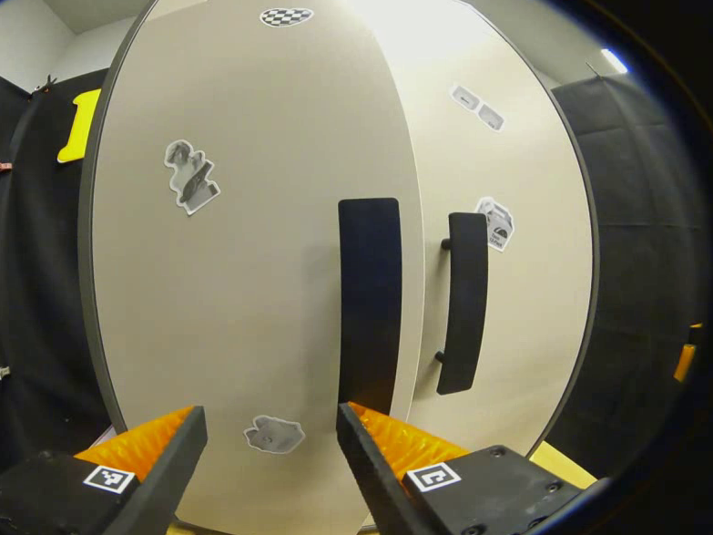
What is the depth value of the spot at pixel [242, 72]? Approximately 16.3cm.
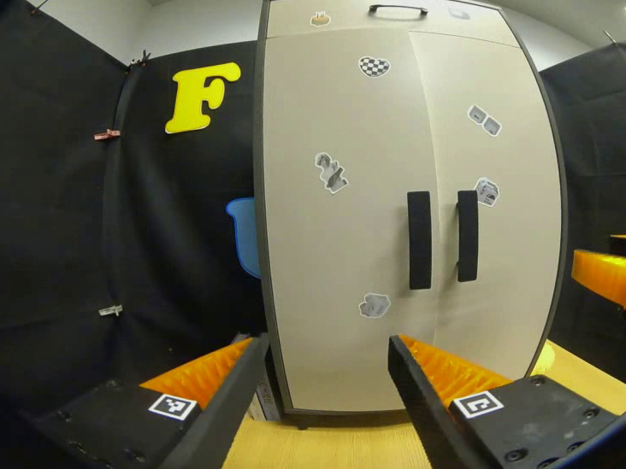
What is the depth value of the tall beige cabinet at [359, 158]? Approximately 35.6cm.
